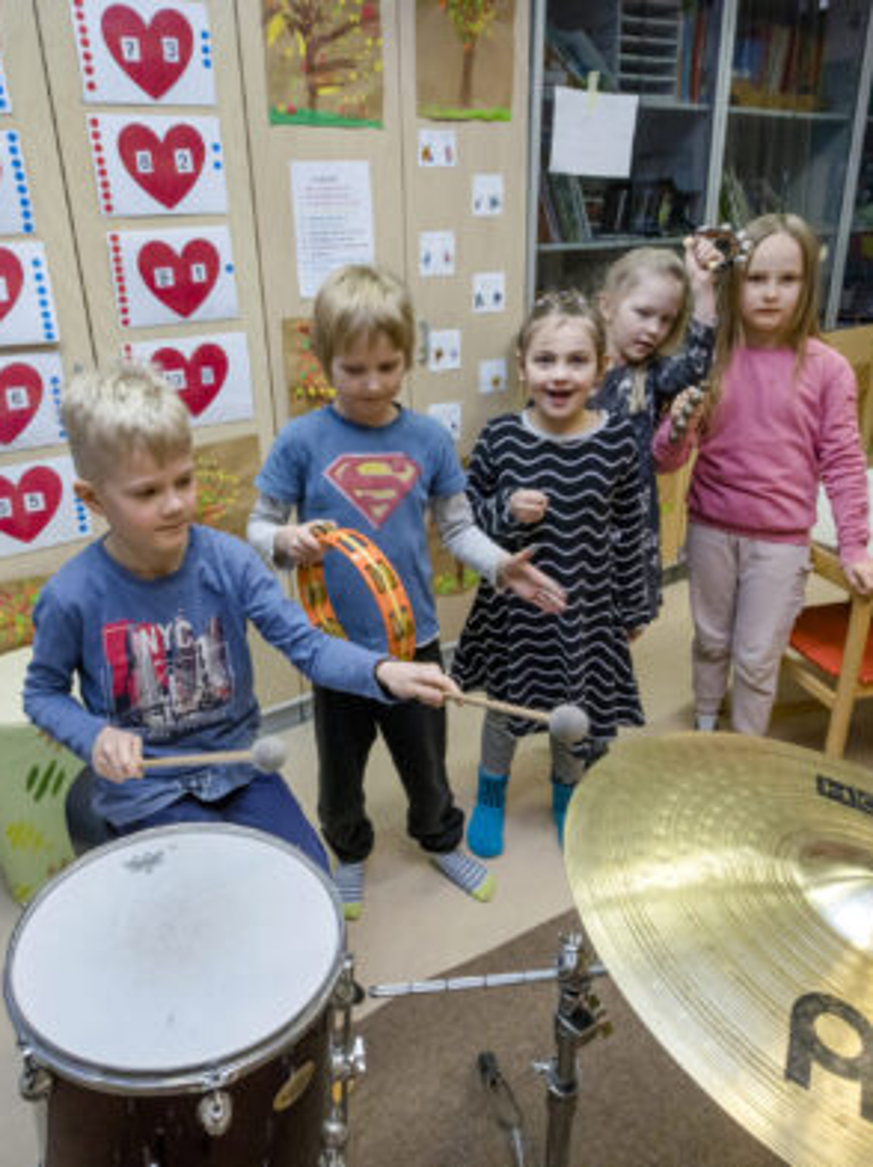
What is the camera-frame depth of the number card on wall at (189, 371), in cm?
194.8
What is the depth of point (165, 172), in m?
1.749
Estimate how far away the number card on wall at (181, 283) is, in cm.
183.4
